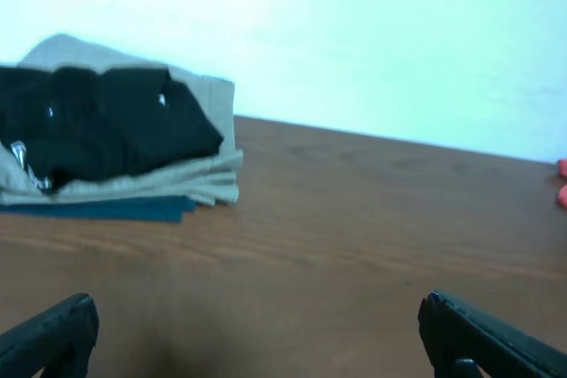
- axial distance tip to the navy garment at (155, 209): 26.1 centimeters.
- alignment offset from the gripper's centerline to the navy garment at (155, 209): 11.6 centimeters left, 11.5 centimeters down.
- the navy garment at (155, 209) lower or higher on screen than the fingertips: Higher.
